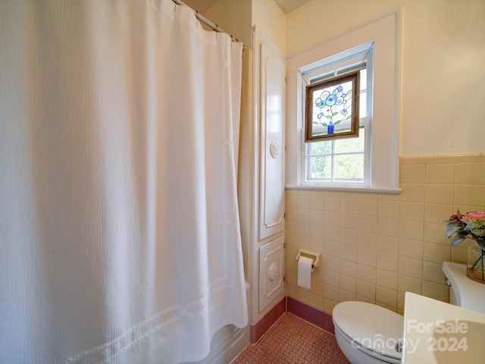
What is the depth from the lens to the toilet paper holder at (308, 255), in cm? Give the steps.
Edges: (296, 256), (319, 262)
True span across the view ~ 20.2 cm
Apparent span = sqrt((319 - 296)**2 + (262 - 256)**2) = 24 px
Focal length ~ 170 px
Distance = focal length * true span / apparent span = 170 * 20.2 / 24 = 143.1 cm
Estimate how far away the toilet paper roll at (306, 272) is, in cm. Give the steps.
Edges: (306, 256), (303, 288)
True span across the view ~ 25.4 cm
Apparent span = sqrt((306 - 303)**2 + (288 - 256)**2) = 32 px
Distance = focal length * true span / apparent span = 170 * 25.4 / 32 = 134.9 cm
